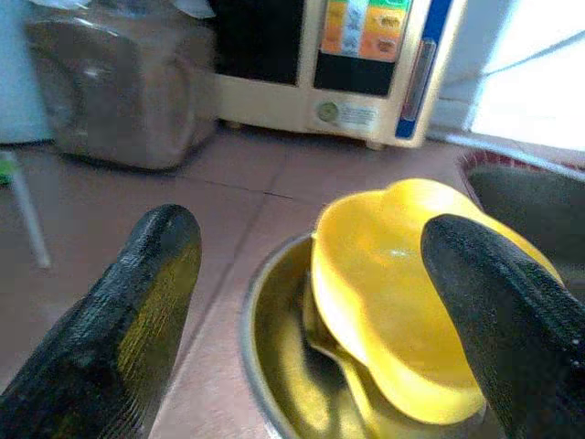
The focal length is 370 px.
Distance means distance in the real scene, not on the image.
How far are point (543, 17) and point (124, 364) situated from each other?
544 millimetres

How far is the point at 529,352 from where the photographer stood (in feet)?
0.205

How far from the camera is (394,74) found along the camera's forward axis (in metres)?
0.326

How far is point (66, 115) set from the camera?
0.270m

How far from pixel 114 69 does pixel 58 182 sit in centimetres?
9.7

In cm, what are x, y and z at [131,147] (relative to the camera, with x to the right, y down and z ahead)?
(-12.4, -5.4, 27.6)

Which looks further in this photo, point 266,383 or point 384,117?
point 384,117

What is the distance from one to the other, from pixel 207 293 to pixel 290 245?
0.053 meters

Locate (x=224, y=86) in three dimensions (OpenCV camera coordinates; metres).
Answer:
(-0.067, -0.125, 0.346)

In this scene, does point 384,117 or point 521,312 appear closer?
point 521,312

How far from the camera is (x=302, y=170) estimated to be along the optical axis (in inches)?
13.32

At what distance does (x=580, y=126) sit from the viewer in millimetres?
480

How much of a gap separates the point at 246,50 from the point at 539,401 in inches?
13.08

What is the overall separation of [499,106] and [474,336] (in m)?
0.493

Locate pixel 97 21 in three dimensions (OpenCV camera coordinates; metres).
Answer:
(-0.126, -0.126, 0.232)

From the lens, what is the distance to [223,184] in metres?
0.301

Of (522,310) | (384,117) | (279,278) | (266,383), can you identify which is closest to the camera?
(522,310)

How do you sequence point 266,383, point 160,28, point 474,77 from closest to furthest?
point 266,383, point 160,28, point 474,77

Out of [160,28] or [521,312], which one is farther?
[160,28]

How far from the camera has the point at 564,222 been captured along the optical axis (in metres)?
0.453

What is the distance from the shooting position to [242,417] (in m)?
0.149

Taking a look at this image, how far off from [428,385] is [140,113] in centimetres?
24.9

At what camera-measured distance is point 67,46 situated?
0.241m
